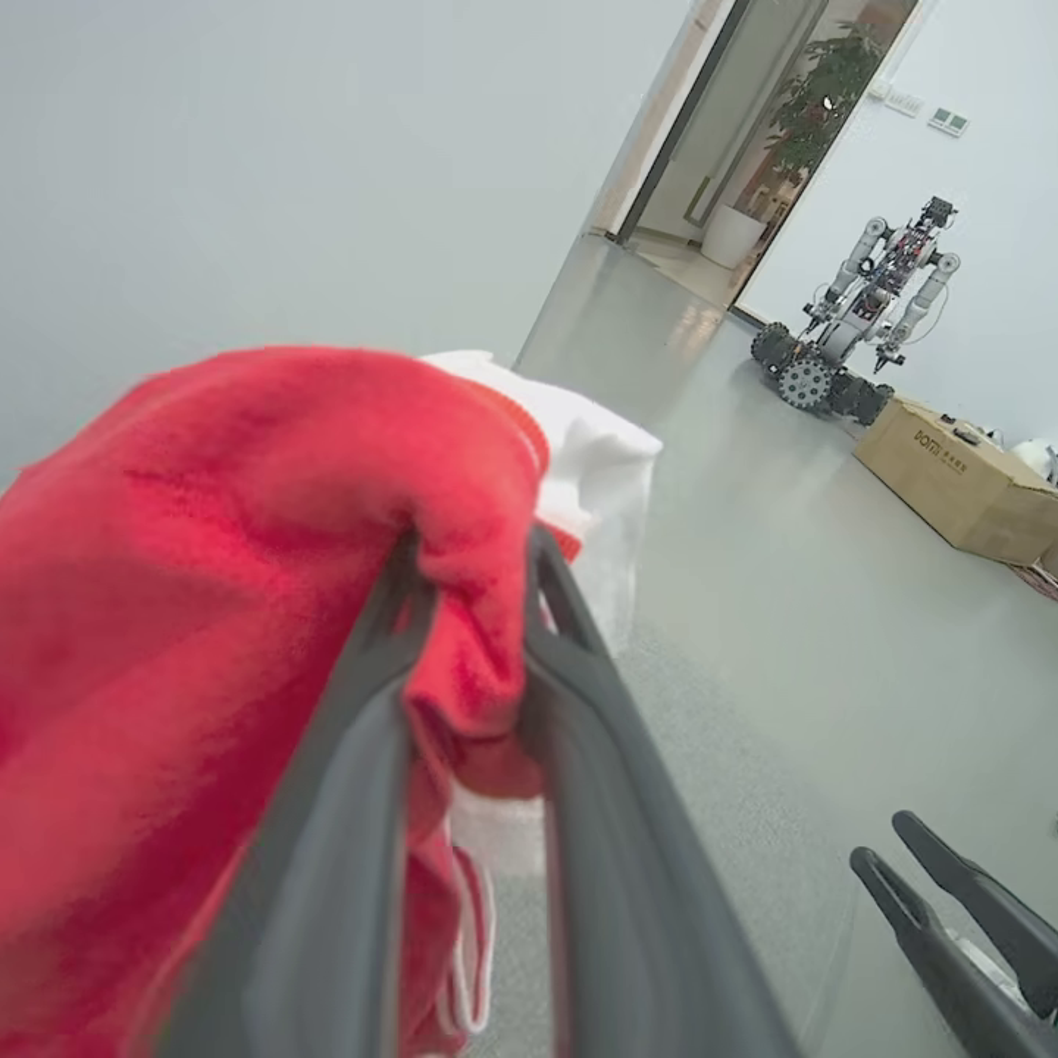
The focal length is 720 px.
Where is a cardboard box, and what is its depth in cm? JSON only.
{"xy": [985, 501], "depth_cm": 205.2}
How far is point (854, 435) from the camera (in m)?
2.787
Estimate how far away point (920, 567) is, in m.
1.937
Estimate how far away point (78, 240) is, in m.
0.571
